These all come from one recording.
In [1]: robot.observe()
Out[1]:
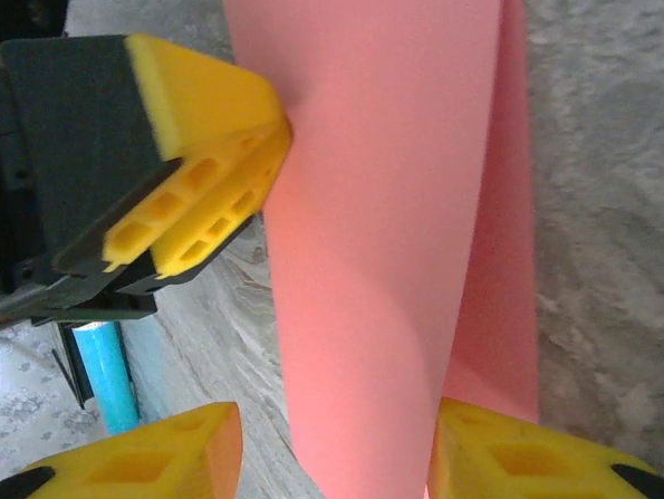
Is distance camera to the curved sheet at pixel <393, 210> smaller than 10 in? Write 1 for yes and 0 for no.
1
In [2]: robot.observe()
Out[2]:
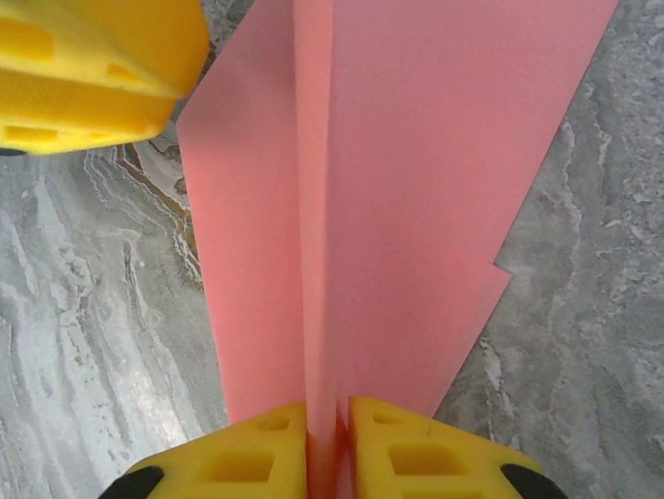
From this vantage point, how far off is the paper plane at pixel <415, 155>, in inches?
That's 4.4 in.
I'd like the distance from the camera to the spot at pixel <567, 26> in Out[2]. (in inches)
Somewhere near 4.4 in.
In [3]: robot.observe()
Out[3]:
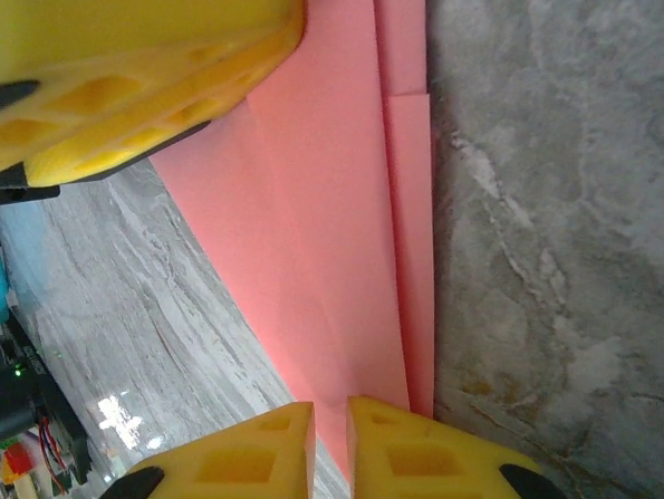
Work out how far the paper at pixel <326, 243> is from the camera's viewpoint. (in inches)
Estimated at 3.4 in.
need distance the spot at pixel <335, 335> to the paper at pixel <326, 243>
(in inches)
Straight line: 0.8 in.
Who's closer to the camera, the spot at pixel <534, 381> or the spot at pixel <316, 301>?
The spot at pixel <534, 381> is nearer the lens.
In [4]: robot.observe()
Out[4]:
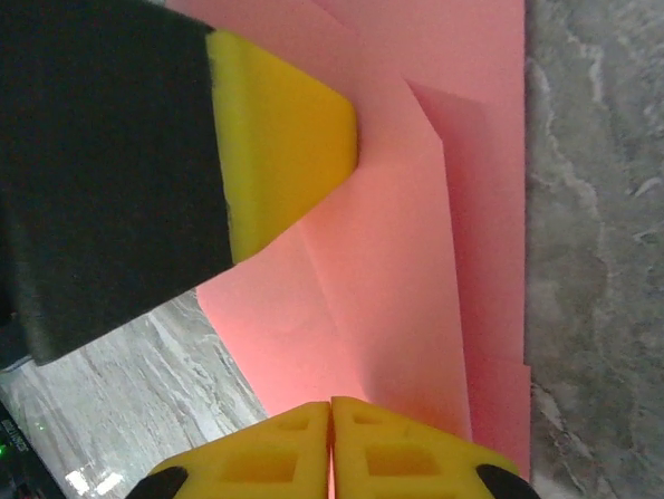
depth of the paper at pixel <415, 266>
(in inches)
About 3.6 in.
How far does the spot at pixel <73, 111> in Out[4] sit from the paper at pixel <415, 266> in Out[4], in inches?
About 2.6 in, straight-line.
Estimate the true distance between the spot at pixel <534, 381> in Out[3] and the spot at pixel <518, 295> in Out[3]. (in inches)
Approximately 0.6 in.
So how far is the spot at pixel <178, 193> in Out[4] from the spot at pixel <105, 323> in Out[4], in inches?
Around 0.8 in, point to point.
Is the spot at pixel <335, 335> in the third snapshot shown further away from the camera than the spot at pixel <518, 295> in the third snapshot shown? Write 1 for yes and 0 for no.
1
